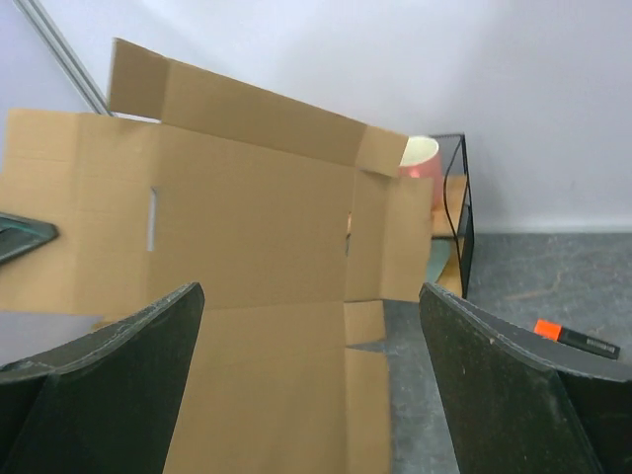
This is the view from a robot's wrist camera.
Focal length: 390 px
Tell me the distance from the viewpoint to pixel column 463, row 129. (in centimetres) No need to be exact.
=> About 69 centimeters.
what's the real distance pixel column 226, row 352 to pixel column 84, row 149
(in centimetres) No need to be exact.
=> About 23 centimeters.
How far into the scene is pixel column 74, row 327, counting from the camera in centimetres? No need to be exact.
=> About 87 centimeters.
Give me the range from the camera to pixel column 304, row 216. (in centimetres) No need to be exact.
=> About 43 centimeters.
Estimate, in the real 3D scene, the distance from pixel column 49, row 217 to pixel column 230, row 204. (in centimetres) No need to be exact.
=> About 15 centimeters.
Has pixel column 84, row 149 got more than 60 centimeters of space between it and the camera? Yes or no?
=> No.
If I'm looking through this camera, how far away is pixel column 226, row 352 in centimetres? No need to be exact.
=> About 39 centimeters.
how far pixel column 463, row 129 from pixel column 74, row 327
(in centimetres) No need to be exact.
=> About 93 centimeters.
